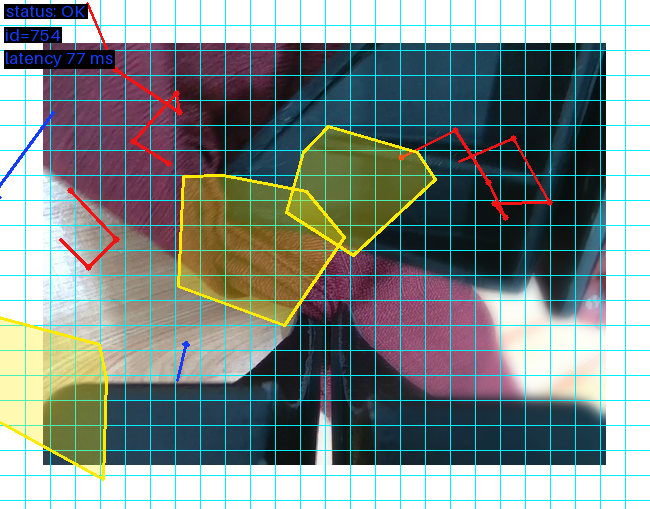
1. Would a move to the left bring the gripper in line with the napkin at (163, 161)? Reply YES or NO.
YES.
